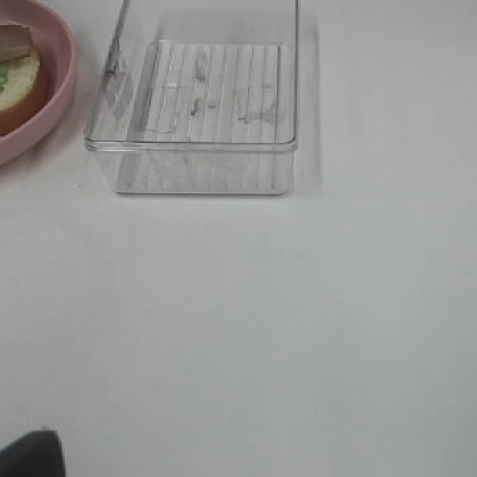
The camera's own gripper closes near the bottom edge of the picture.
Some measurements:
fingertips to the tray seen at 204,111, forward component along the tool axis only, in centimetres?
41.2 cm.
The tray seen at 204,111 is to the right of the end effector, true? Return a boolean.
False
